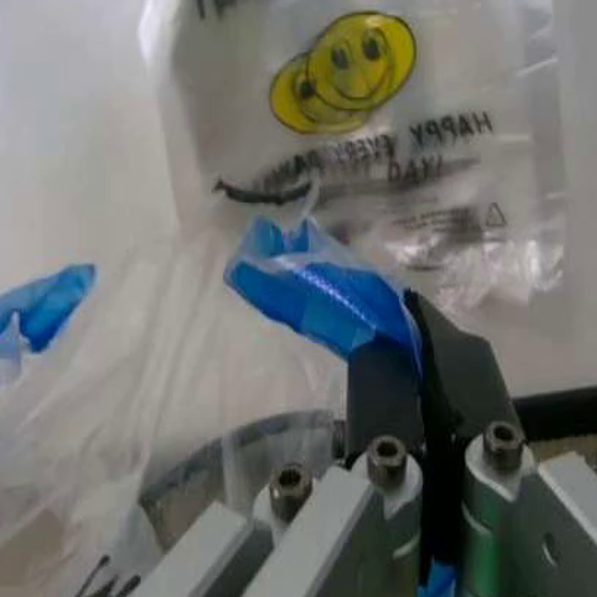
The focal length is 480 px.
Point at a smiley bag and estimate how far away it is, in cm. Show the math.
Location: (379, 103)
Endpoints: (166, 138), (561, 138)
Apparent span = 561 - 166 = 395 px
Real span: about 31.2 cm
Depth = focal length * real span / apparent span = 480 * 31.2 / 395 = 37.9 cm
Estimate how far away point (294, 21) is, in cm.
41.5
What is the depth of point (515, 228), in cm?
39.9
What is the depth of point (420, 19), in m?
0.37
